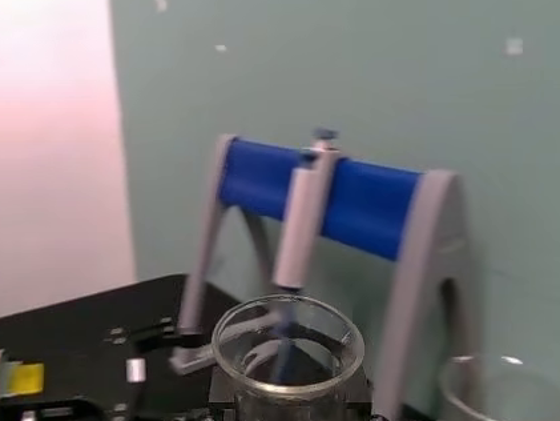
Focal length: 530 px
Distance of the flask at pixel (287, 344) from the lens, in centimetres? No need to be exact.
About 16 cm.
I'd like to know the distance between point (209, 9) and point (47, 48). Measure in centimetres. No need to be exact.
Around 39 cm, point to point.
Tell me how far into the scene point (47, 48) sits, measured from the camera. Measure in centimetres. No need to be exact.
Looks like 95 cm.
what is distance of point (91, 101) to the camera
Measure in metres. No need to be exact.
Maybe 1.01 m.
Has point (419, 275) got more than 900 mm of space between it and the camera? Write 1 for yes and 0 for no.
0
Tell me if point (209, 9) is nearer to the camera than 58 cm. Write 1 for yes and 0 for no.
0
